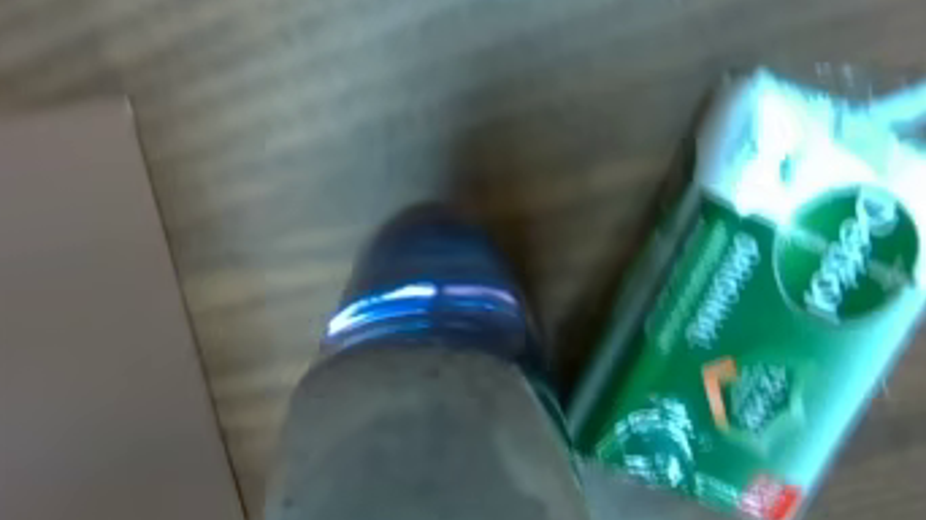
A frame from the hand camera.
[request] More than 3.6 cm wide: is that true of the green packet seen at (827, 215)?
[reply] yep
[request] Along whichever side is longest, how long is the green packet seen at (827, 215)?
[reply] Measured end to end, the green packet seen at (827, 215) is approximately 10 cm.
